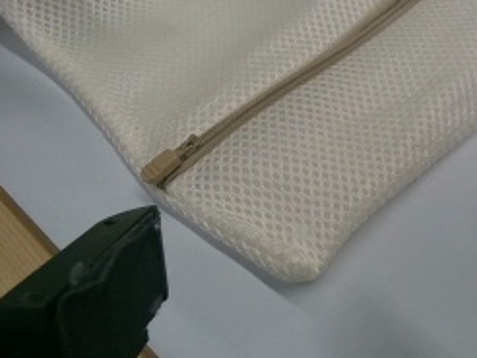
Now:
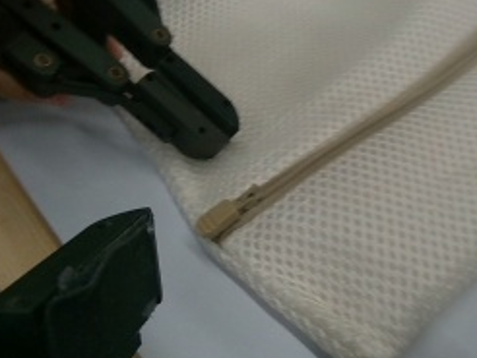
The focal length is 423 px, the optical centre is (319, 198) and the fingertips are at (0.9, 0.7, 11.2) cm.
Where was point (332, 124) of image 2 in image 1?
[262, 79]
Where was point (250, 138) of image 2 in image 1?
[187, 94]
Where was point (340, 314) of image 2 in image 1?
[273, 237]
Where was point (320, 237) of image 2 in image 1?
[253, 173]
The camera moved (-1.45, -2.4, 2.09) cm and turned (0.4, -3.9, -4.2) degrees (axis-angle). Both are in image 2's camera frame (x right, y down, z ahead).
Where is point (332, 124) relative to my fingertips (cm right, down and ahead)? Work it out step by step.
In image 1: (262, 79)
Lens distortion: small
With the camera's turn undone = (262, 79) rotated by (-0.4, 3.9, 4.2) degrees = (300, 80)
Parallax in y = 80 - 124 = -44 px
Pixels from centre = 80 - 198 = -118 px
Depth = (focal length * move down - pixels from centre * move ahead) / parallax = (423 * (-2.4) - (-118) * 2.09) / (-44) = (-1015.2 - (-246.62)) / (-44) = -768.58 / (-44) = 17.5 cm
Right of the camera = (x - centre x) * depth / focal length = (332 - 319) * 17.5 / 423 = 0.5 cm
Down from the camera = (y - centre y) * depth / focal length = (124 - 198) * 17.5 / 423 = -3.1 cm
Offset = (right, down, depth) - fingertips = (0.5, -3.1, 17.5) - (0.9, 0.7, 11.2) = (-0.4, -3.8, 6.3) cm
Between the fingers? no
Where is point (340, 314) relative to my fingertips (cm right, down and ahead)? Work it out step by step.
In image 1: (273, 237)
Lens distortion: small
With the camera's turn undone = (273, 237) rotated by (-0.4, 3.9, 4.2) degrees = (299, 237)
Parallax in y = 237 - 314 = -77 px
Pixels from centre = 237 - 198 = 39 px
Depth = (focal length * move down - pixels from centre * move ahead) / parallax = (423 * (-2.4) - 39 * 2.09) / (-77) = (-1015.2 - 81.51) / (-77) = -1096.71 / (-77) = 14.2 cm
Right of the camera = (x - centre x) * depth / focal length = (340 - 319) * 14.2 / 423 = 0.7 cm
Down from the camera = (y - centre y) * depth / focal length = (314 - 198) * 14.2 / 423 = 3.9 cm
Offset = (right, down, depth) - fingertips = (0.7, 3.9, 14.2) - (0.9, 0.7, 11.2) = (-0.2, 3.2, 3.0) cm
Between the fingers? no
